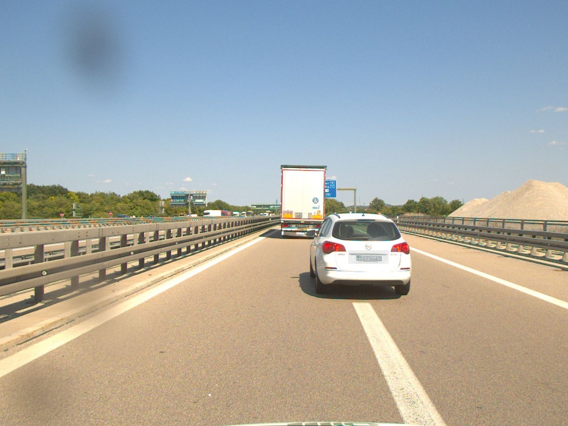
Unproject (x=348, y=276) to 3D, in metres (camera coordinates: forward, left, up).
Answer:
(9.32, -1.04, -0.99)

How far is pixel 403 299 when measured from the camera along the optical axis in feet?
33.4

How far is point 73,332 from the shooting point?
7.32m

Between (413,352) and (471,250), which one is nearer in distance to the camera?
(413,352)

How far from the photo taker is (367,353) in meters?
6.22

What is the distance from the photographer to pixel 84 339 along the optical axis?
22.8 feet

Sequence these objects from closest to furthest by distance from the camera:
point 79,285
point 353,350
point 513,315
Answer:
point 353,350 → point 513,315 → point 79,285

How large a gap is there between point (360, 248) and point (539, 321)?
113 inches

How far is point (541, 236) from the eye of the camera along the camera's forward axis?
73.5ft

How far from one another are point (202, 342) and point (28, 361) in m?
1.89

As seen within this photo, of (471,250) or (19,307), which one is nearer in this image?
(19,307)

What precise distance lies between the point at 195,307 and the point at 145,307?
0.79 meters

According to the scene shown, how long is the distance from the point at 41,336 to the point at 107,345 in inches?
38.6

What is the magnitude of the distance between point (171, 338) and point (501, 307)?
5.42 meters

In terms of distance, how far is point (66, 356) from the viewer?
19.7 ft

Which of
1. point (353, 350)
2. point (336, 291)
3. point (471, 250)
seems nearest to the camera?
point (353, 350)

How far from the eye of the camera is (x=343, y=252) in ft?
30.9

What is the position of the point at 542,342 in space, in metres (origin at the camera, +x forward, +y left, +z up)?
(6.82, -3.12, -1.49)

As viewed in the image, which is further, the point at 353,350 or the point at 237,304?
the point at 237,304

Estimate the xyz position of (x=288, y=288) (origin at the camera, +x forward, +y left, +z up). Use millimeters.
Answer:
(11593, -87, -1456)

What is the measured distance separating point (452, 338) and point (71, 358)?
4.36 meters

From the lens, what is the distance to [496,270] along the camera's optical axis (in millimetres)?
15408

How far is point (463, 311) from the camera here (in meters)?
9.03
